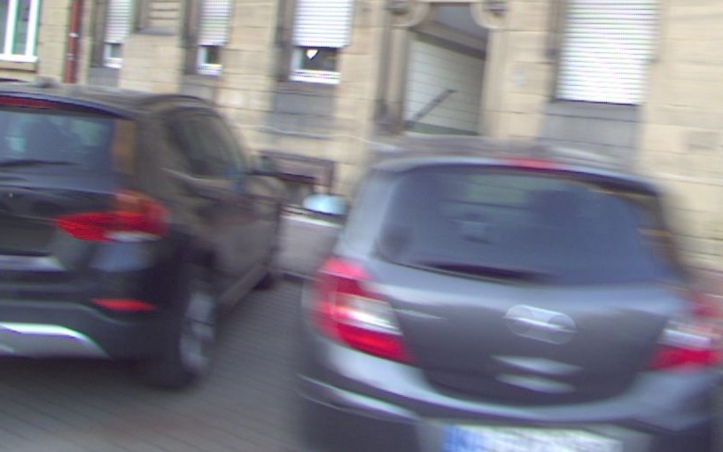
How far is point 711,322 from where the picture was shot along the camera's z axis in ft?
10.3

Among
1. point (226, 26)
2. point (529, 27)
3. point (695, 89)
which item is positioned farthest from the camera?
point (226, 26)

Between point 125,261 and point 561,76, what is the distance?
20.8ft

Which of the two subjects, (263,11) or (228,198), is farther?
(263,11)

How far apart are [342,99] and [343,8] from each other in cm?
125

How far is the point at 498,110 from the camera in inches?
382

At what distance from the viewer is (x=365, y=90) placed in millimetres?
10973

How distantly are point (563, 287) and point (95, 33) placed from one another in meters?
13.2

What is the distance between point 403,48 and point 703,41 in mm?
3890

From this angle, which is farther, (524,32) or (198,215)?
(524,32)

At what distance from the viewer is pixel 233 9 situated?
12568 millimetres

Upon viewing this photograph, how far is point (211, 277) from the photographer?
17.5 ft

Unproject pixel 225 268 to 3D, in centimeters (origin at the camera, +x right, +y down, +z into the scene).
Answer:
(-81, 25, 559)

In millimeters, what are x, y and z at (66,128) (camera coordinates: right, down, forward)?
(-1372, -456, 4423)

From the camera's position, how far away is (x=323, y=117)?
1144 centimetres

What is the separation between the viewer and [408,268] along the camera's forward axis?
3085 millimetres

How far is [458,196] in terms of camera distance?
323 centimetres

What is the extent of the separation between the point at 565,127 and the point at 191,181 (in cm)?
525

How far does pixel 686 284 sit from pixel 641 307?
26cm

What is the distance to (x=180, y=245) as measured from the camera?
463 cm

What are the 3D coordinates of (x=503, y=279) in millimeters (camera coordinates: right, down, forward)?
(489, 178, 2968)

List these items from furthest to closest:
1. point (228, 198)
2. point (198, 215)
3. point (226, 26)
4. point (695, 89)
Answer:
1. point (226, 26)
2. point (695, 89)
3. point (228, 198)
4. point (198, 215)

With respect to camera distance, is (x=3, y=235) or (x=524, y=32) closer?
(x=3, y=235)
